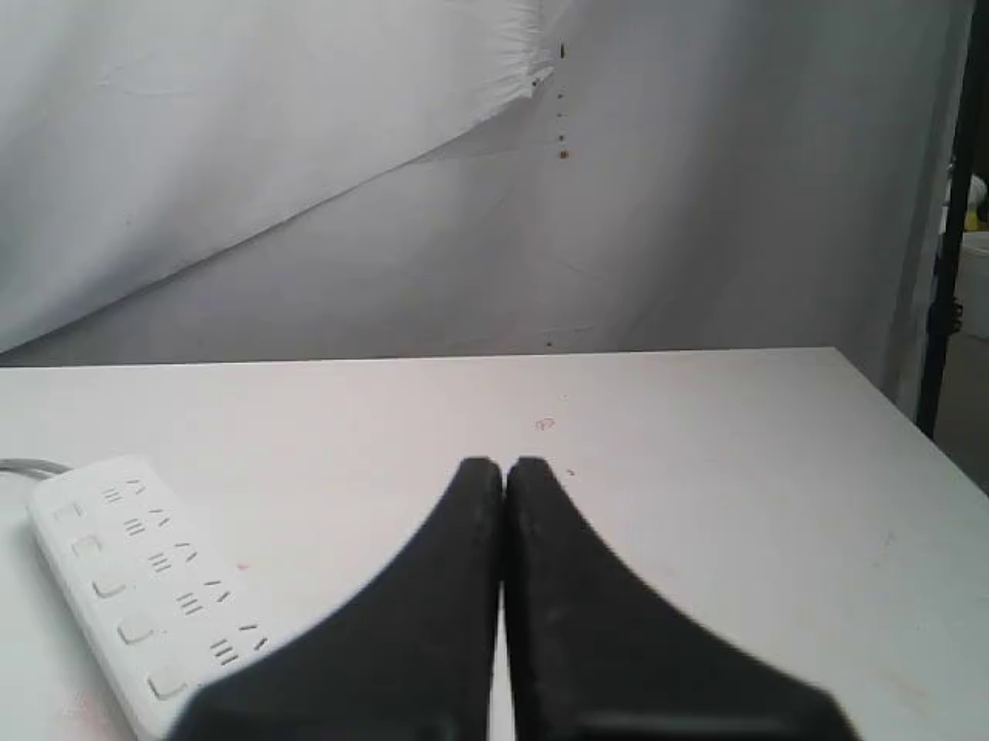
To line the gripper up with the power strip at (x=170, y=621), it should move 0.152 metres left and 0.180 metres down.
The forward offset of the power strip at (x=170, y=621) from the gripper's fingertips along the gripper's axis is 0.196 metres.
